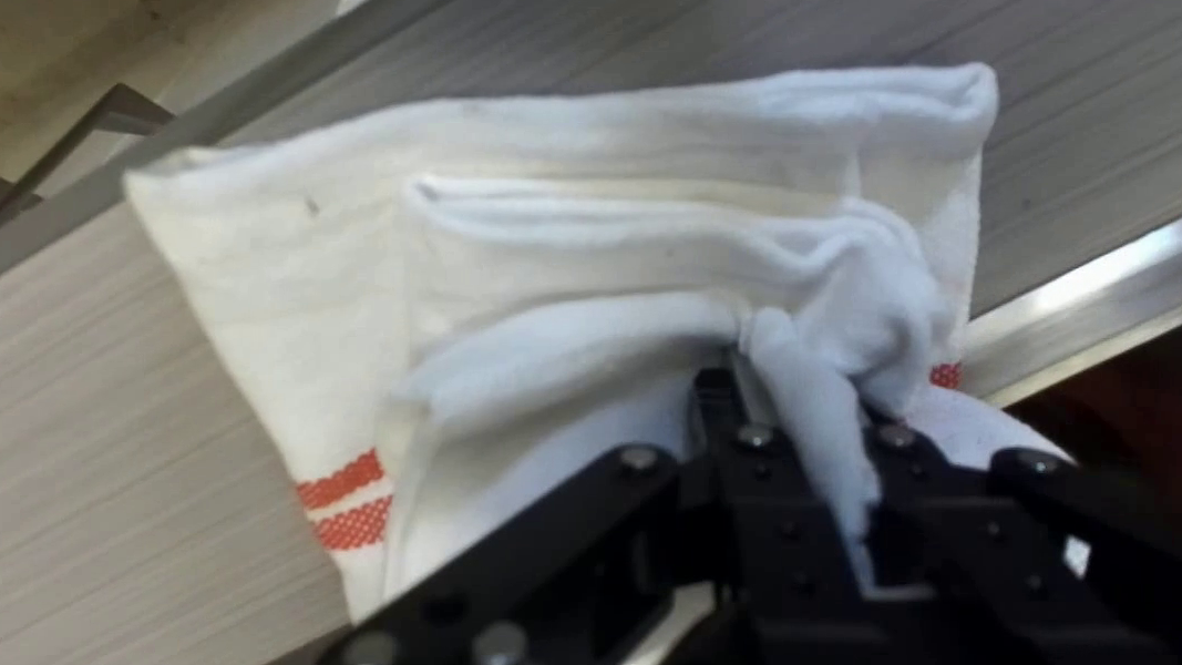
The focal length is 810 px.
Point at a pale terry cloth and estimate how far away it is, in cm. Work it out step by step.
Location: (472, 268)
Edge pixels: (237, 383), (971, 273)
Size in the image = sqrt((971 - 237)^2 + (383 - 273)^2) = 742 px
Actual size: about 14.2 cm
Distance = focal length * actual size / size in the image = 810 * 14.2 / 742 = 15.5 cm
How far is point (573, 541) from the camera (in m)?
0.104
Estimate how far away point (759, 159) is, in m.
0.144
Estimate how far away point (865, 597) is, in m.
0.094
